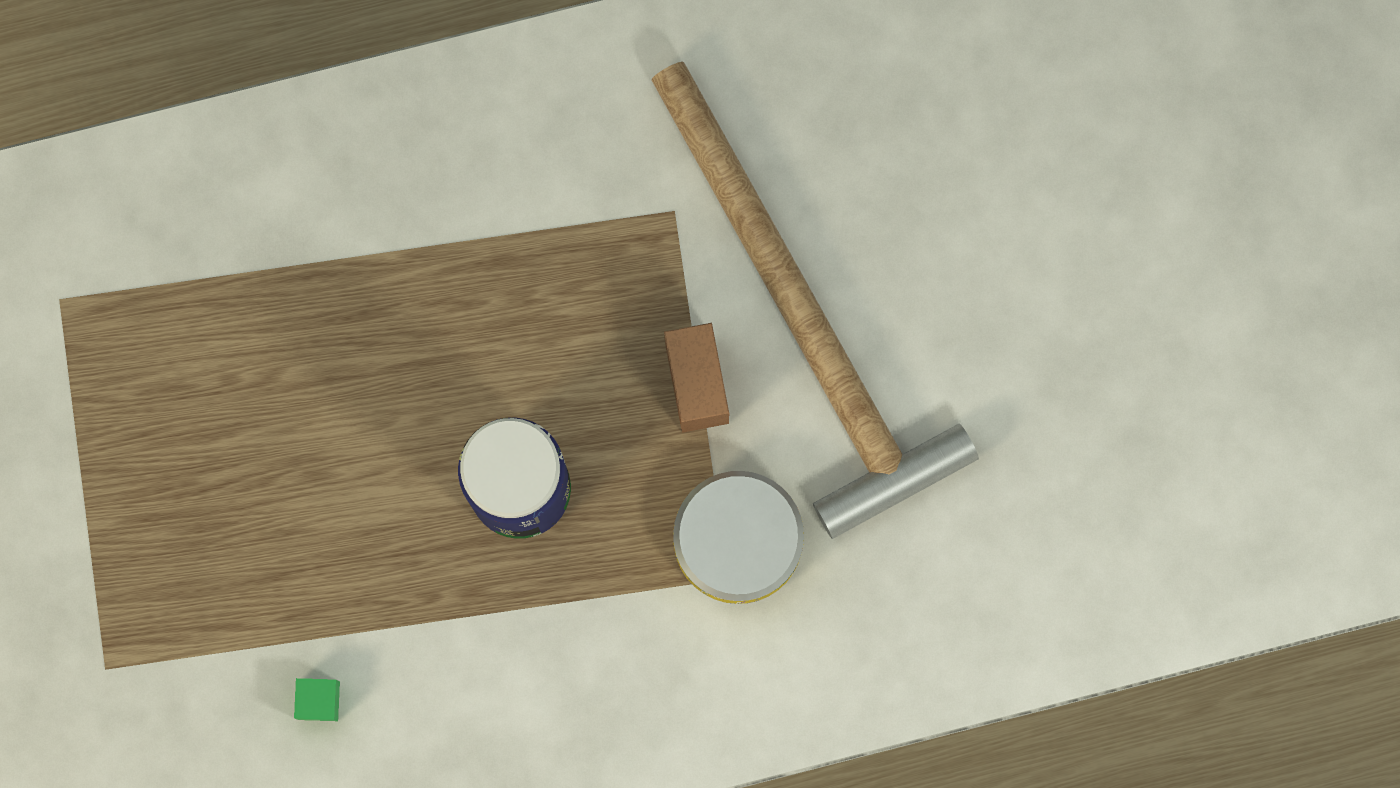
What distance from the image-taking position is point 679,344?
234.4 cm

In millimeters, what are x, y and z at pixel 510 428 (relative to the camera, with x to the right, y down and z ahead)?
(-118, 22, 2263)

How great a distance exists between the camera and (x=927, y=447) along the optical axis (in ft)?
7.780

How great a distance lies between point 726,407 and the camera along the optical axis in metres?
2.339

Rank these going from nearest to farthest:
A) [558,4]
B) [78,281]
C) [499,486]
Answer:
[499,486] → [78,281] → [558,4]

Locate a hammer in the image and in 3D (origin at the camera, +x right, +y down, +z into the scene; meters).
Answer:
(811,328), at (0.073, -0.043, 2.380)

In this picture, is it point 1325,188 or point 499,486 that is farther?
point 1325,188

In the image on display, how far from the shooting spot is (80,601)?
7.817ft

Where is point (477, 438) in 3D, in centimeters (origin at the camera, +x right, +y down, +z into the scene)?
(-13.9, 2.8, 226.2)

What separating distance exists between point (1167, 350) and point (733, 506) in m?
0.310

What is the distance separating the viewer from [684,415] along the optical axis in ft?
7.671

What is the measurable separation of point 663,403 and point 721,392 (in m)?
0.070

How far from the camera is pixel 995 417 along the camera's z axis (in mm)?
2398

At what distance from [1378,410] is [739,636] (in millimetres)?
449

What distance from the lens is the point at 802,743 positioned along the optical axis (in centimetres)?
237.0

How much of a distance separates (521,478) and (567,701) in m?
0.190

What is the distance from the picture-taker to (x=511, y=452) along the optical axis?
2261 mm

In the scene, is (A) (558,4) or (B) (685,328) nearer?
(B) (685,328)

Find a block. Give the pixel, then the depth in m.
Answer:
(316, 699), 2.348 m
